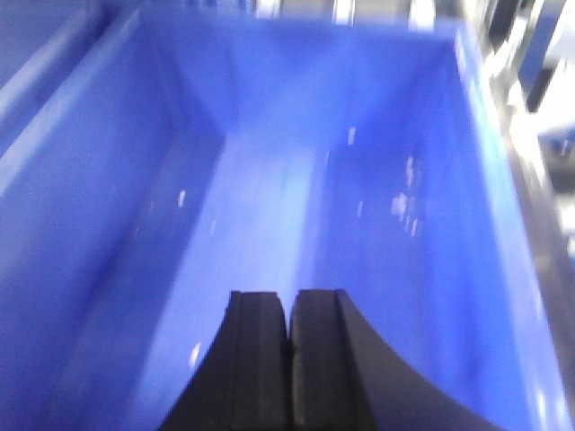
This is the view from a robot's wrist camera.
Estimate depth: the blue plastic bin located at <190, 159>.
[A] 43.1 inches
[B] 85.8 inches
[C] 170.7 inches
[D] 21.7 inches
[D] 21.7 inches
